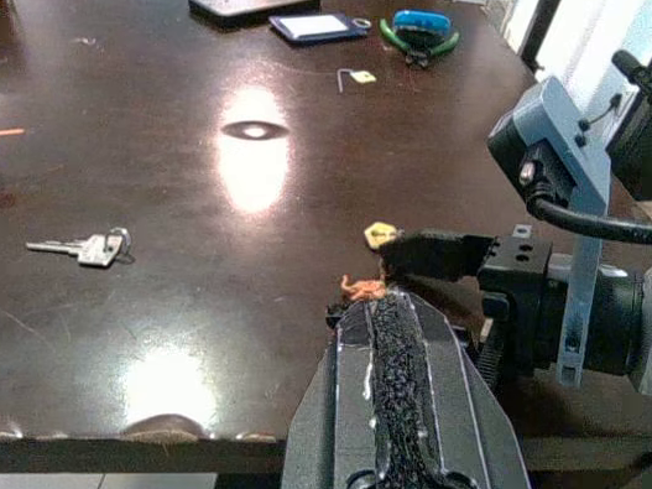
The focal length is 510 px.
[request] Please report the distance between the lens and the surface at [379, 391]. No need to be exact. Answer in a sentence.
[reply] Along the camera's viewing axis, the surface at [379, 391] is 7 centimeters out.
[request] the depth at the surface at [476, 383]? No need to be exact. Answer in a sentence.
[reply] The surface at [476, 383] appears at a camera distance of 8 centimeters.
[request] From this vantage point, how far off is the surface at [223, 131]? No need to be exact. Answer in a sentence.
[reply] The depth at the surface at [223, 131] is 42 centimeters.
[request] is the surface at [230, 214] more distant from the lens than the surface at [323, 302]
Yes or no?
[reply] Yes.
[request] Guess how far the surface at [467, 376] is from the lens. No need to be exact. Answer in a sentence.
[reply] In this image, the depth of the surface at [467, 376] is roughly 8 centimeters.
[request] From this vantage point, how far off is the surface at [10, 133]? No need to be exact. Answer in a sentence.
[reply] In camera coordinates, the surface at [10, 133] has a depth of 38 centimeters.
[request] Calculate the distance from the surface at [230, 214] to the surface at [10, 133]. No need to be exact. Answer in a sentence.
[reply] The Euclidean distance from the surface at [230, 214] to the surface at [10, 133] measures 19 centimeters.
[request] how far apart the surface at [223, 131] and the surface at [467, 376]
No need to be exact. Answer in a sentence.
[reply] The distance separating the surface at [223, 131] and the surface at [467, 376] is roughly 38 centimeters.
